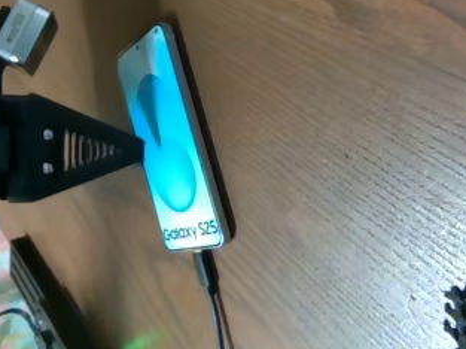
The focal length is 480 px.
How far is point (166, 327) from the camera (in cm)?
37.8
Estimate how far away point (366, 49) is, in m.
0.21
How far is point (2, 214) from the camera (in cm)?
66.9
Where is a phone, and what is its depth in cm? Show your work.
Location: (180, 179)
Edges: (143, 37), (201, 248)
Apparent size = √((201 − 143)² + (248 − 37)²) = 219 px
Physical size ≈ 14.2 cm
Distance from the camera = focal length × physical size / apparent size = 480 × 14.2 / 219 = 31.1 cm
